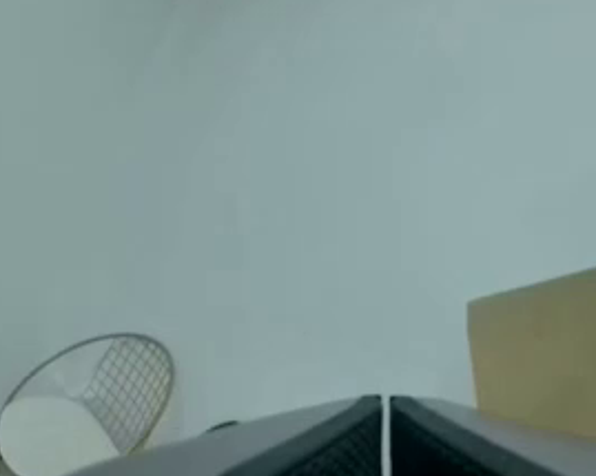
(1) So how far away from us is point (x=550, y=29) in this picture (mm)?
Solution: That's 551 millimetres.
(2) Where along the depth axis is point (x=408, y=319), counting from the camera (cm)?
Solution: 61 centimetres or so.
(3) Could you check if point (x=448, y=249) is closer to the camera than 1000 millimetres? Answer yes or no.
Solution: yes
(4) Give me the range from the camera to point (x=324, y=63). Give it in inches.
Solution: Somewhere near 33 inches.
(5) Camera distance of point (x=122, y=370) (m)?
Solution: Roughly 0.97 metres.
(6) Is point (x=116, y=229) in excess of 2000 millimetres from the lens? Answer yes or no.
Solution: no
